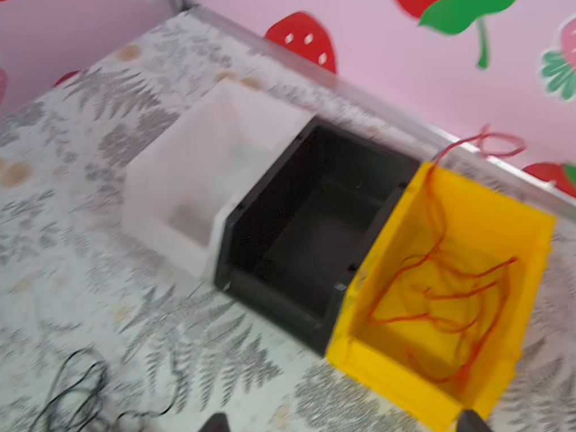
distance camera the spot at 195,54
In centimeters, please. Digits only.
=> 61.6
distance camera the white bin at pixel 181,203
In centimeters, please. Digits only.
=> 45.4
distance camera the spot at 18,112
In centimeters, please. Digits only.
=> 59.3
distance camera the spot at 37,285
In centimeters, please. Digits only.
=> 43.1
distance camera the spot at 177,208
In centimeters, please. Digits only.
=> 45.2
